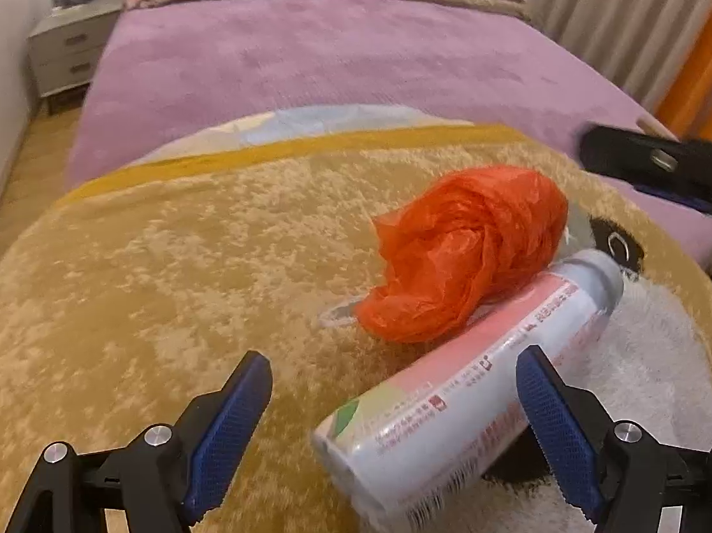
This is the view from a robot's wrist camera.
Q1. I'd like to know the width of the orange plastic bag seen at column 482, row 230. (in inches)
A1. 1.9 inches or so.

